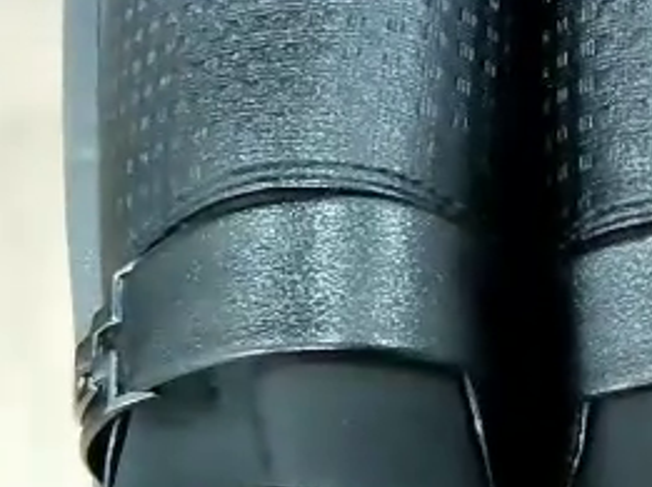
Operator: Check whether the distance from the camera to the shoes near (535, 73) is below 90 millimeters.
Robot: no
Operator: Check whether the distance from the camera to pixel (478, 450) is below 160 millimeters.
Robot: yes
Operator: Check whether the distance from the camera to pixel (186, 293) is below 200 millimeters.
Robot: yes
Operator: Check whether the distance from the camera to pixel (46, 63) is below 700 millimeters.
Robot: yes
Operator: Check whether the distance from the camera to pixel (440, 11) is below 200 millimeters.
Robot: yes
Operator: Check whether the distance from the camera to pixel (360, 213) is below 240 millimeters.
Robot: yes
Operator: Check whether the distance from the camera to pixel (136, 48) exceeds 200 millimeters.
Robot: no
